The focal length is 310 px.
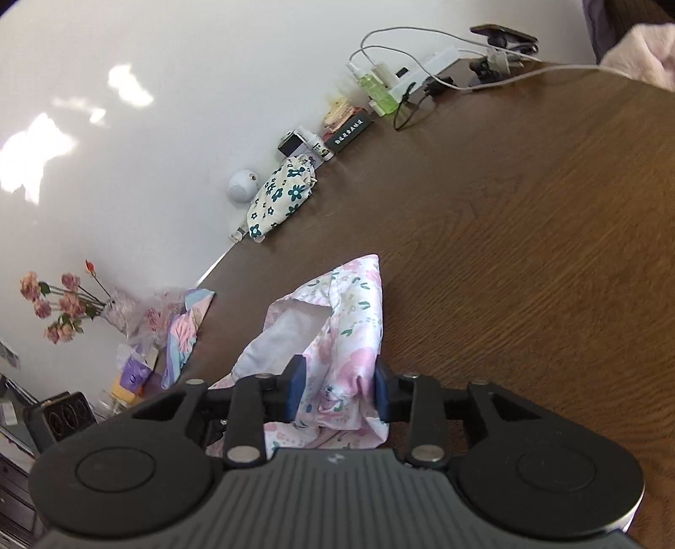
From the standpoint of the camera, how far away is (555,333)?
116mm

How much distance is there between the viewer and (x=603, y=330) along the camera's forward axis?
0.321ft

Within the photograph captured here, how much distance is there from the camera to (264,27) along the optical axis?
1.654ft

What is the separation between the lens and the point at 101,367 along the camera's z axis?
129.2 centimetres

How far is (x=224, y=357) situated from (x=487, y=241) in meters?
0.34

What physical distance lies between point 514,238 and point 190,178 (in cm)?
79.3

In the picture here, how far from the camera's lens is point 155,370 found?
0.74 metres

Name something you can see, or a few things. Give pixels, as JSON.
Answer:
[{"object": "garment", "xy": [350, 313]}]

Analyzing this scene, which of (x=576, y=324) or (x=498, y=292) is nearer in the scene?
(x=576, y=324)

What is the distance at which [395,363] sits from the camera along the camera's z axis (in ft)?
0.59

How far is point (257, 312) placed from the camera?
1.296 ft

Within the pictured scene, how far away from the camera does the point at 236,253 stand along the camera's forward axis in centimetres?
74.1

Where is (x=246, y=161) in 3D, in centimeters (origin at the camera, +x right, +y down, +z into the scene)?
(-22.7, -30.9, 71.5)

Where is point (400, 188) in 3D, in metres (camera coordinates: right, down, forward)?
(0.065, -0.100, 0.309)

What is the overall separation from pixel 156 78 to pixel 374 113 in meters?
0.54

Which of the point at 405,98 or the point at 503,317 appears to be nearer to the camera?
the point at 503,317

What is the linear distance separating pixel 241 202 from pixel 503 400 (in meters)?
0.75

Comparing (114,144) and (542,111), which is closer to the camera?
(542,111)
